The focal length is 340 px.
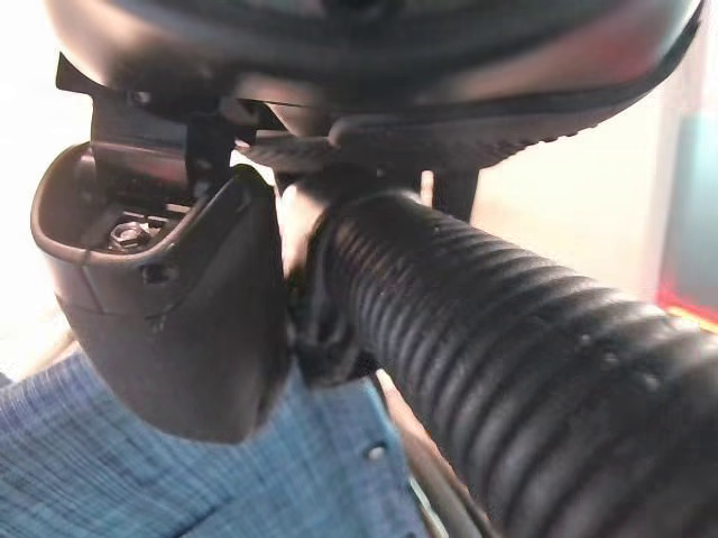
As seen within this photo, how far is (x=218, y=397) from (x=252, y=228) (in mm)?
39

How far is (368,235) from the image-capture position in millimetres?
76

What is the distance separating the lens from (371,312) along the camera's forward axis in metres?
0.069

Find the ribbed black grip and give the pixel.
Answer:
(504,336)

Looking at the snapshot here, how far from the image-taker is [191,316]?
0.062 metres

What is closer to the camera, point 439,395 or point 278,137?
point 439,395

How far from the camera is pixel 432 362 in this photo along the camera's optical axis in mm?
54

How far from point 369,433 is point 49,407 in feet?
0.456

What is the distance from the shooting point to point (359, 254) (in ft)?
0.247

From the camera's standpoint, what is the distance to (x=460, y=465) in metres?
0.049

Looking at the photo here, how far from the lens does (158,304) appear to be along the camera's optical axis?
0.058 m

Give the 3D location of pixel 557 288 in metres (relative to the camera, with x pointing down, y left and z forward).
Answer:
(0.001, -0.032, 0.055)

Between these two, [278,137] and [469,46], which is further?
[278,137]

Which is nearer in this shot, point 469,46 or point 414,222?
point 469,46

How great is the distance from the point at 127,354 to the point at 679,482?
85mm

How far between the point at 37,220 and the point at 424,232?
69mm

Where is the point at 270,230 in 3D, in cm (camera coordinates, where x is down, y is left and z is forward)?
(-1.1, 1.9, 7.4)

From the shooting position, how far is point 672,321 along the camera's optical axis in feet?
0.170
